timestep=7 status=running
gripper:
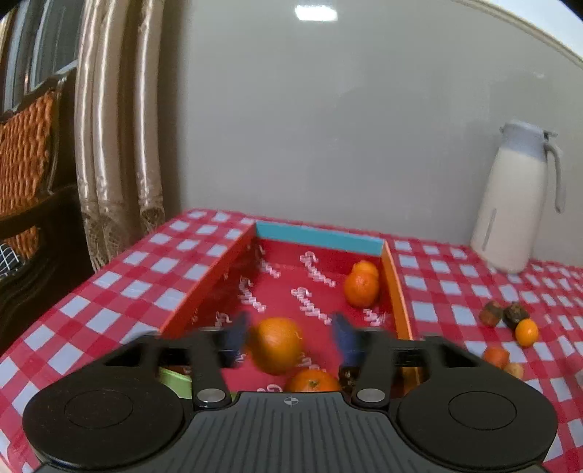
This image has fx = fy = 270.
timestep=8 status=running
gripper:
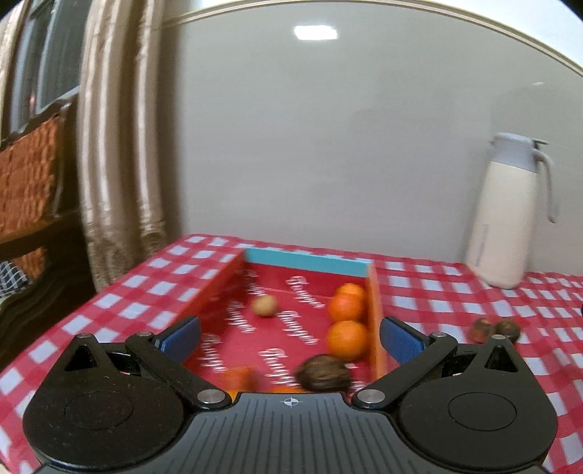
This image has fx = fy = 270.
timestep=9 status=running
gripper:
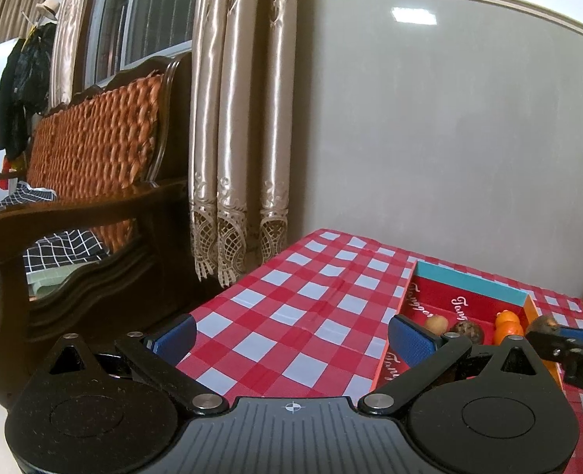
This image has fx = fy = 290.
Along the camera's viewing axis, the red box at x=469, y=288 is 12.4 inches out.
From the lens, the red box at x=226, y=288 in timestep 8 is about 12.1 inches away.
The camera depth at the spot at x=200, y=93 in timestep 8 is 20.0 inches.
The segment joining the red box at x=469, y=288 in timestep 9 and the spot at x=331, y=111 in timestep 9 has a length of 17.0 inches.
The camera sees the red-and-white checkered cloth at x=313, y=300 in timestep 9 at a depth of 13.8 inches.
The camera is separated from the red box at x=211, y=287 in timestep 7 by 9.3 inches.
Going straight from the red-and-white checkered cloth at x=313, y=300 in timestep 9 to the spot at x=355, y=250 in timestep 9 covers 7.0 inches.
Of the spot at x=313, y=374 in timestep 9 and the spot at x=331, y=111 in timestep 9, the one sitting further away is the spot at x=331, y=111 in timestep 9.
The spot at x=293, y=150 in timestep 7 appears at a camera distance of 20.0 inches.
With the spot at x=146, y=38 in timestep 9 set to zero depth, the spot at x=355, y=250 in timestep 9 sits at -23.2 inches.
